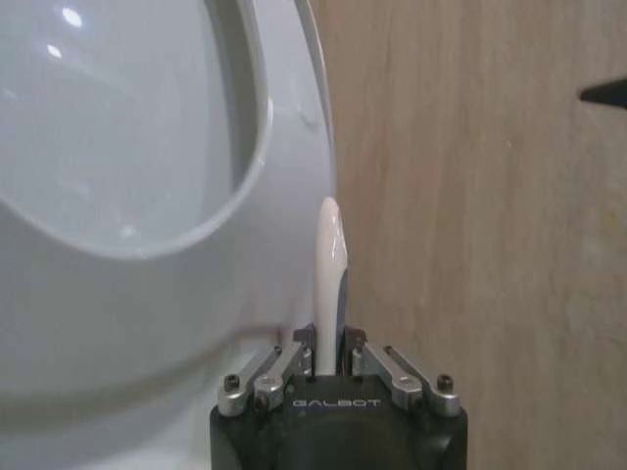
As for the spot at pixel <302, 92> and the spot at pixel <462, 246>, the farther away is the spot at pixel <462, 246>.
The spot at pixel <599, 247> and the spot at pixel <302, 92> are forty-two centimetres apart.
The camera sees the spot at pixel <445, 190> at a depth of fifty-six centimetres.
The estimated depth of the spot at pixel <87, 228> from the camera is twenty-three centimetres.
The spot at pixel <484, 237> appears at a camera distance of fifty-one centimetres.
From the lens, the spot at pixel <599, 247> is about forty-two centimetres away.
